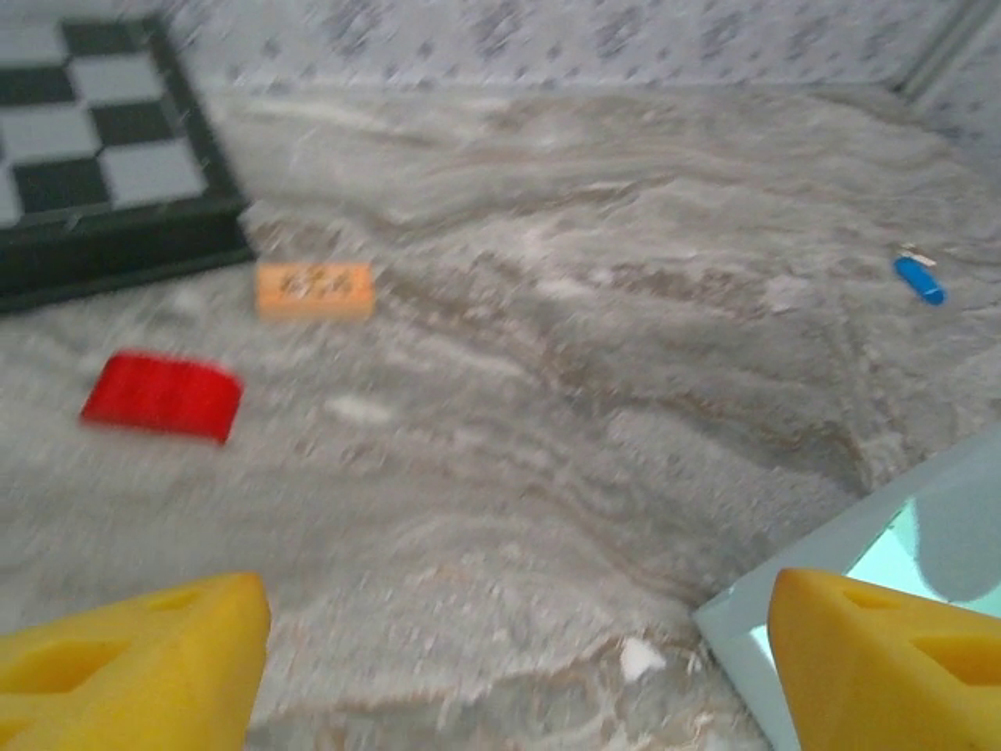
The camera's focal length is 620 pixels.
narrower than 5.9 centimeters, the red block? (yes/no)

Yes.

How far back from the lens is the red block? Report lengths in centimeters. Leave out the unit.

27.4

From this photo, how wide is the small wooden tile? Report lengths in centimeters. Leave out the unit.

3.0

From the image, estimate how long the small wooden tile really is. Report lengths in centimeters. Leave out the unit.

6.0

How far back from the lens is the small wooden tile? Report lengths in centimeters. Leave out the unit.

32.8

